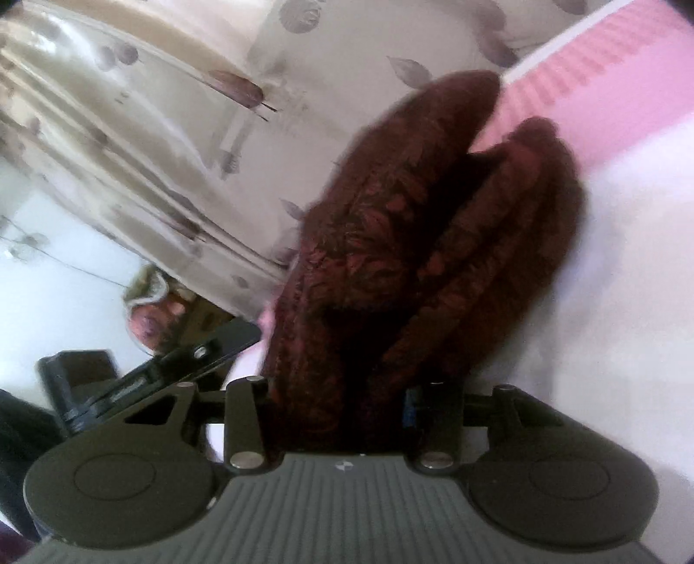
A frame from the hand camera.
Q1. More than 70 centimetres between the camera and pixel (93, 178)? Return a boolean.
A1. true

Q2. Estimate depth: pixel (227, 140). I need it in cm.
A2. I'd estimate 71.8 centimetres.

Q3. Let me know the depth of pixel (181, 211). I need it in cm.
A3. Depth: 90.0 centimetres.

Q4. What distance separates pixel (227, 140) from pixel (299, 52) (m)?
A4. Around 0.320 metres, point to point.

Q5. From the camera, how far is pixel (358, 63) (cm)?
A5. About 47.7 centimetres from the camera.

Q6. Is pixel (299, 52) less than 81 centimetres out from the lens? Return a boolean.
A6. true

